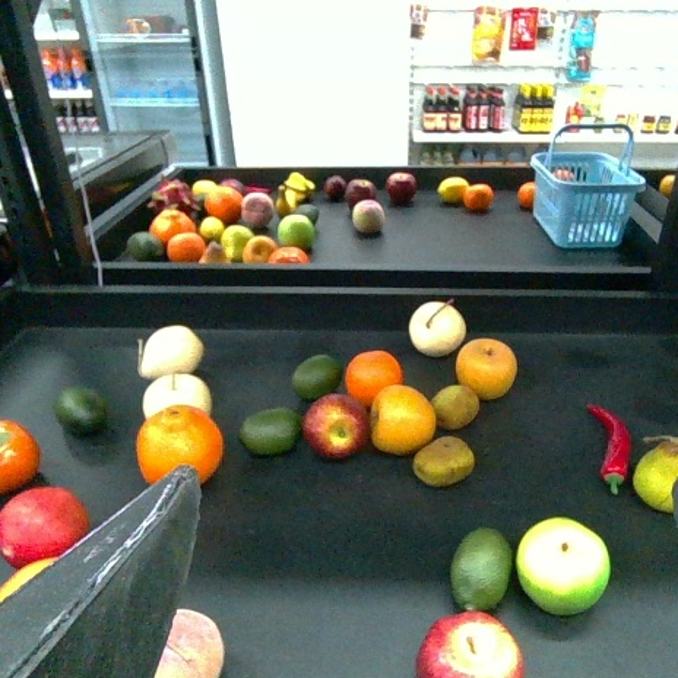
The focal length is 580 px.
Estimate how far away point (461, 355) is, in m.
0.842
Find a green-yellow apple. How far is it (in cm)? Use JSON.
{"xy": [564, 566], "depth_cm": 51.4}
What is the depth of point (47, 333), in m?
0.979
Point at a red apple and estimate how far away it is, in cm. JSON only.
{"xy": [469, 661], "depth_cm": 43.4}
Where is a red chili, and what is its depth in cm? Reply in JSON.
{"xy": [612, 471], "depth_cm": 67.3}
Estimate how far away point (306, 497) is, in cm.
66.4
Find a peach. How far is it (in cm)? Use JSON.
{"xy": [190, 664], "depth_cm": 43.8}
